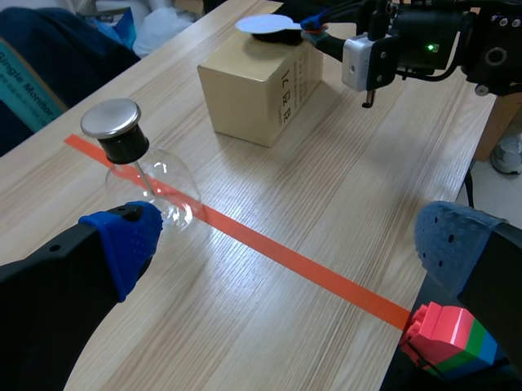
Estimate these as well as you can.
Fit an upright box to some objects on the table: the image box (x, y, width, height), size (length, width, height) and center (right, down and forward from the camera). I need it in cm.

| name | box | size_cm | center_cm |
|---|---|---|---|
| clear glass bottle | [81, 99, 120, 133] | [7.8, 4.9, 15.3] | [-11.3, -1.6, 32.2] |

